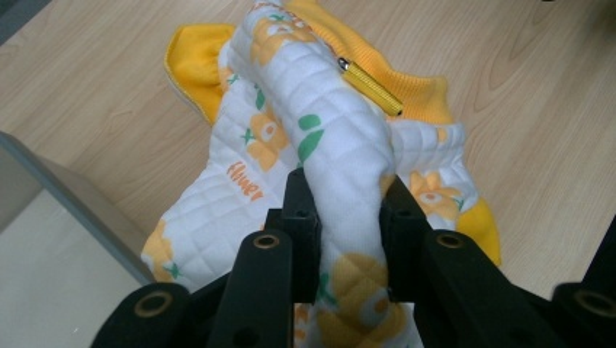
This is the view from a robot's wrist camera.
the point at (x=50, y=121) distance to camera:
0.319 meters
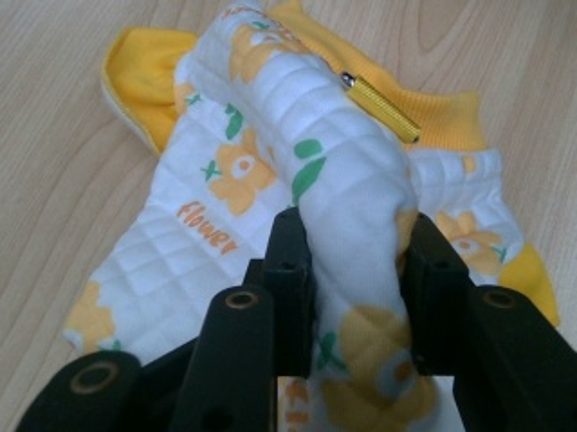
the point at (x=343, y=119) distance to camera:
0.094 meters
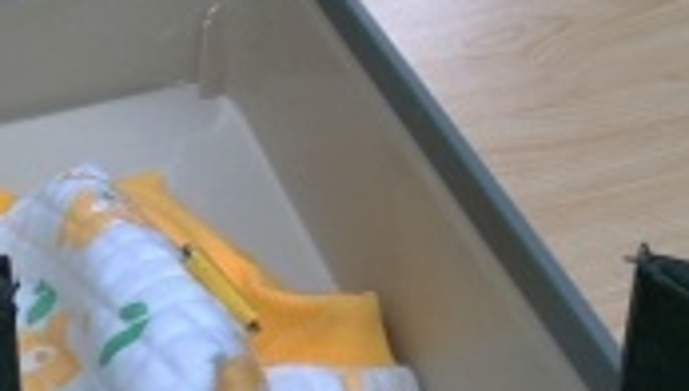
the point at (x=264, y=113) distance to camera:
0.324 meters
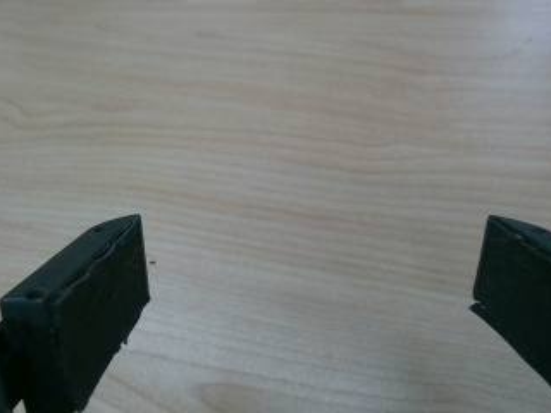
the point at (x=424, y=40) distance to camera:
0.238 meters
